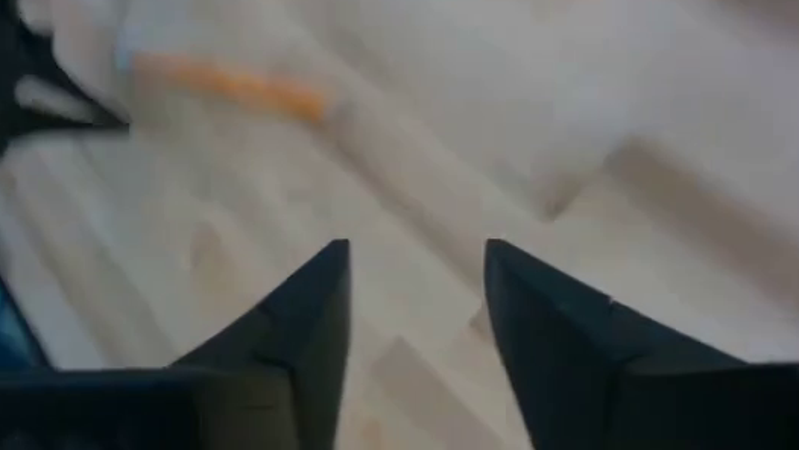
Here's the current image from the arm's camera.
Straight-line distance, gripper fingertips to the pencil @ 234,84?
20.6 cm.

